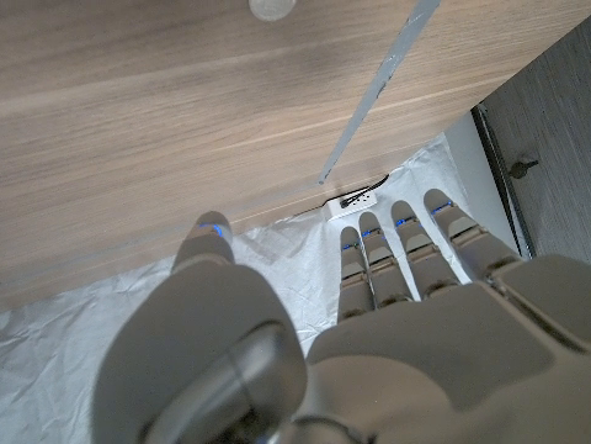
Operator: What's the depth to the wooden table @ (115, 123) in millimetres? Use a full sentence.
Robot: The wooden table @ (115, 123) is at a depth of 192 mm.
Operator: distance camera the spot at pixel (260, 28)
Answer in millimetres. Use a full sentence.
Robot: The spot at pixel (260, 28) lies at roughly 153 mm from the camera.
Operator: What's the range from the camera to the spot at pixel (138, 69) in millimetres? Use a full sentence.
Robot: The depth of the spot at pixel (138, 69) is 156 mm.
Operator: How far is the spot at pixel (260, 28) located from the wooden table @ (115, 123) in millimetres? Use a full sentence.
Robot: In the real scene, the spot at pixel (260, 28) and the wooden table @ (115, 123) are separated by 110 mm, point to point.
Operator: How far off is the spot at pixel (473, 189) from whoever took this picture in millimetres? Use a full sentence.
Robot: From the lens, the spot at pixel (473, 189) is about 1661 mm away.
